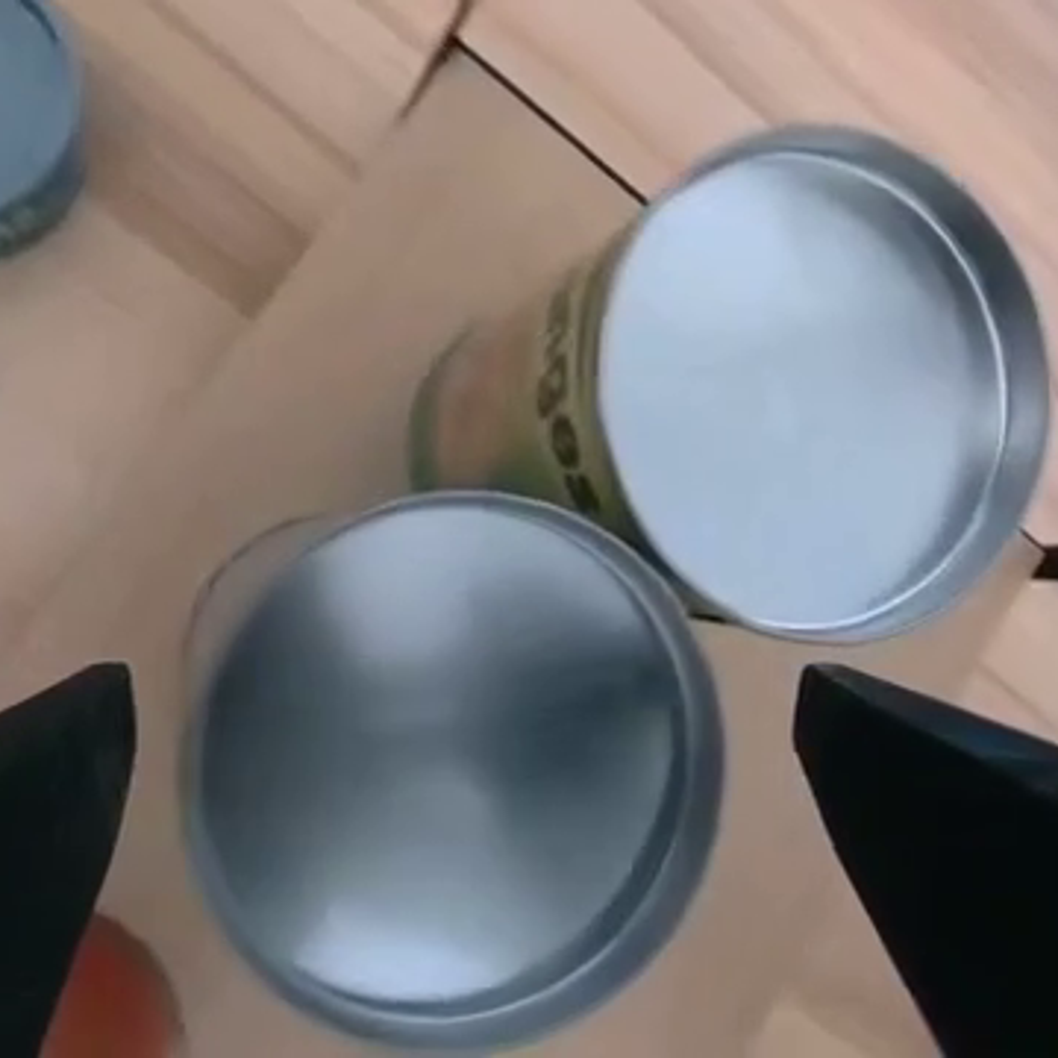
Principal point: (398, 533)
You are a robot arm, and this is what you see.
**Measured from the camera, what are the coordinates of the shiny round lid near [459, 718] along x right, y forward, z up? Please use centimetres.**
(0.8, 11.5, -2.2)

